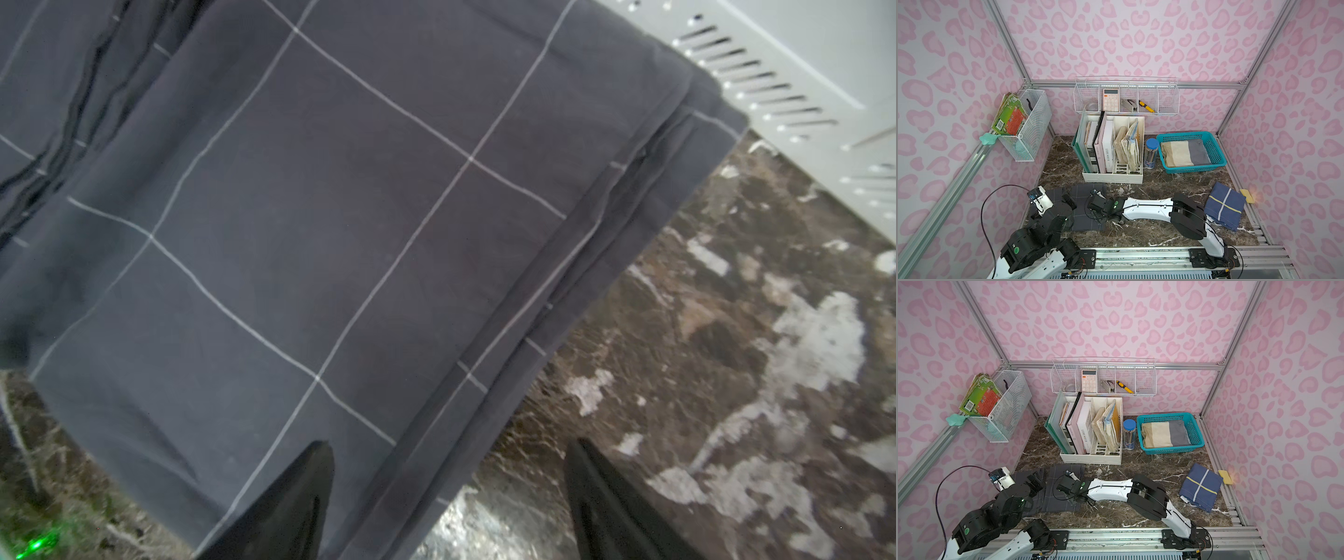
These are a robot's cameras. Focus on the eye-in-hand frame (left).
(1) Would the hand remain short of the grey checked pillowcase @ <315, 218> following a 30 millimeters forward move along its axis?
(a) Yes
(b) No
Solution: a
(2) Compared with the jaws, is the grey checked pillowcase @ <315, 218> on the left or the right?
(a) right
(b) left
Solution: b
